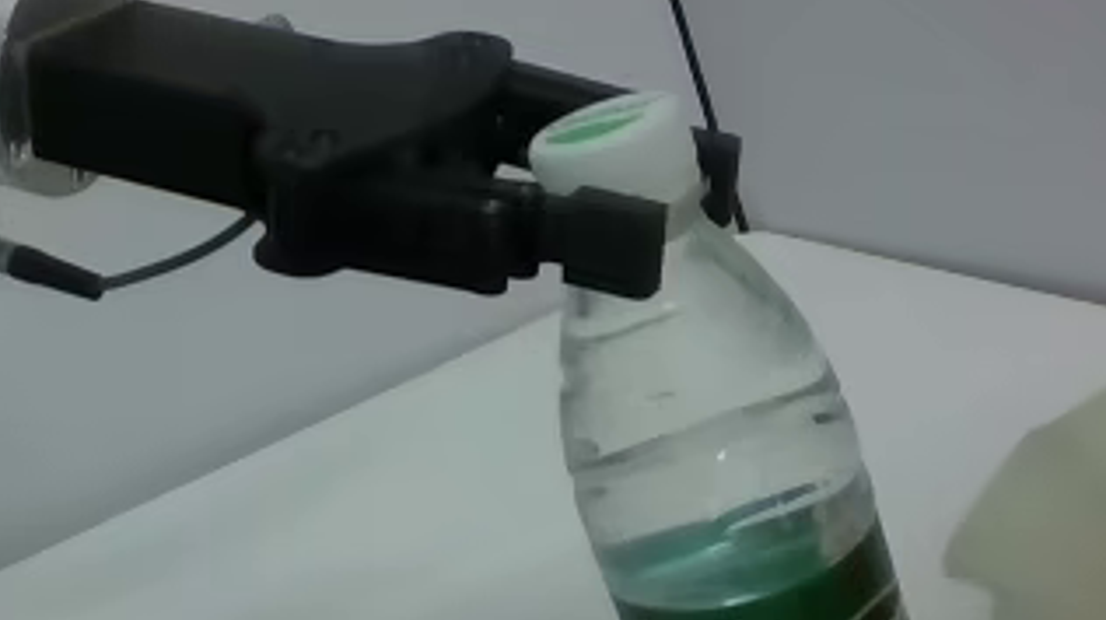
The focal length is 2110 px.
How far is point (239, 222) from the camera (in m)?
0.861
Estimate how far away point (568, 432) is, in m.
0.449
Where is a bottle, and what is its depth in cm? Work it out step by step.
Pixel: (722, 481)
Endpoints: (600, 561), (865, 472)
Apparent size = √((865 - 600)² + (561 - 472)²) = 280 px
True size ≈ 5.8 cm
Distance from the camera = focal length × true size / apparent size = 2110 × 5.8 / 280 = 43.7 cm
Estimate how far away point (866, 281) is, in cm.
84.3
